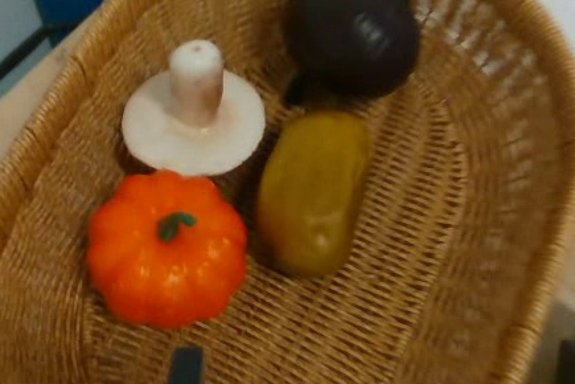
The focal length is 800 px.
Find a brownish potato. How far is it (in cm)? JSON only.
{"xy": [312, 193], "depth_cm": 40.9}
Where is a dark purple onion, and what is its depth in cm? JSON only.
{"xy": [352, 27], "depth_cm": 42.2}
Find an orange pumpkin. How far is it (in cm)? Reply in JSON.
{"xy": [165, 252], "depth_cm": 39.3}
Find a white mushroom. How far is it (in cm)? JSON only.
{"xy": [192, 110], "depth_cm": 42.2}
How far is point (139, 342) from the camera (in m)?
0.431
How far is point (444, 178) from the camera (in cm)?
47.0
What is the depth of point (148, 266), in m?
0.390
